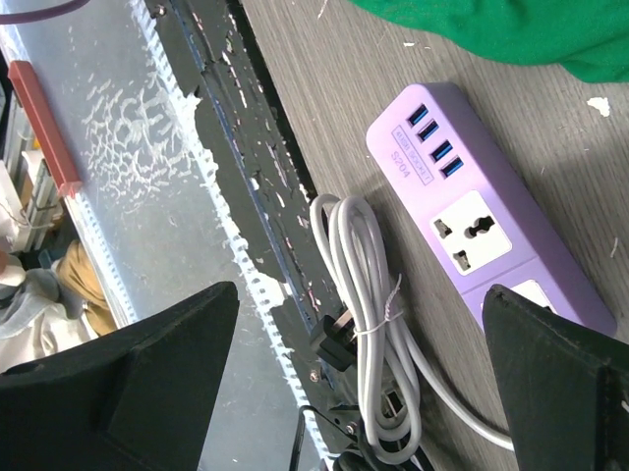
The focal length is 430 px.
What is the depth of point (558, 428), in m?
0.090
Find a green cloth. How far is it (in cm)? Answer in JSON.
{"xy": [617, 39], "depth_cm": 15.0}
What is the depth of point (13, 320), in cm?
93.2
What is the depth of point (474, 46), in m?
0.200
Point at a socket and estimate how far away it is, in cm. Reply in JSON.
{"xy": [490, 235], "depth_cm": 20.2}
